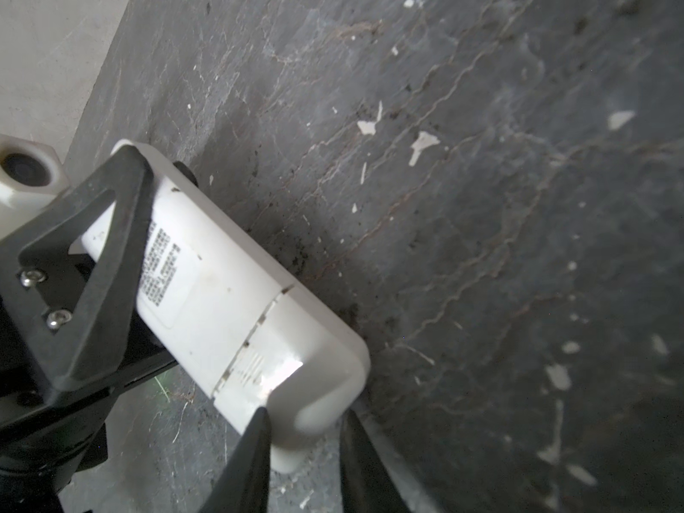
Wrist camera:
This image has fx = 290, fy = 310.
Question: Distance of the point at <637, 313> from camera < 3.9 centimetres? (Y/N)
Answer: N

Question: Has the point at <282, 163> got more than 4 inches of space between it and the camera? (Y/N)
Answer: Y

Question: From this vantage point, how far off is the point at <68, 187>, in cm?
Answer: Roughly 14.7 centimetres from the viewpoint.

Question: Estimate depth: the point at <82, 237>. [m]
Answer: Looks like 0.109 metres.

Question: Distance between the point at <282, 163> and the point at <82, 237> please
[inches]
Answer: The distance is about 3.7 inches.

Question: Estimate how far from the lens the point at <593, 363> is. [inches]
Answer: 3.0 inches, roughly.

